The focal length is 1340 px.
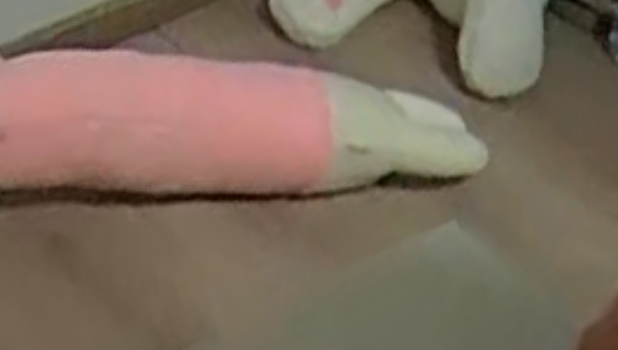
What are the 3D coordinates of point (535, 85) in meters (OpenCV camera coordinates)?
(0.271, -0.109, 1.653)

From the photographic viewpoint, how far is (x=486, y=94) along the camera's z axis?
163.8 centimetres

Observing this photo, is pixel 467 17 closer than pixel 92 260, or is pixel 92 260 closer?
pixel 92 260

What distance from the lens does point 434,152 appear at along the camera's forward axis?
4.985ft

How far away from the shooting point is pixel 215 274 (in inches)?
59.96

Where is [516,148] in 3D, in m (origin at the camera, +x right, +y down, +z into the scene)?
(0.242, -0.032, 1.616)

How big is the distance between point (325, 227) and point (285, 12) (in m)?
0.294

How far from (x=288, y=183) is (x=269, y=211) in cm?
4.1

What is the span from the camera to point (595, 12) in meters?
1.704

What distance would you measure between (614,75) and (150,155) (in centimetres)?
60.3

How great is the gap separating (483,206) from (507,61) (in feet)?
0.609

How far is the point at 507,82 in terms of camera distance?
1648 millimetres

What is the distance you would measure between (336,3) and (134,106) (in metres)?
0.393

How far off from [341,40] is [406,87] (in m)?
0.116

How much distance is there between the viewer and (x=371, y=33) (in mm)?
1698

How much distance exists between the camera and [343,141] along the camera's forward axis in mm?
1473

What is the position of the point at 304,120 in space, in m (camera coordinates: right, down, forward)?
(-0.006, -0.062, 1.521)

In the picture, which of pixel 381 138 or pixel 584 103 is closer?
pixel 381 138

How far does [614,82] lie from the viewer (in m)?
1.678

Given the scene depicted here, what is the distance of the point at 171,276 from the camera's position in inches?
59.25

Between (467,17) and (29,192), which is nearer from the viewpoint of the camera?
(29,192)
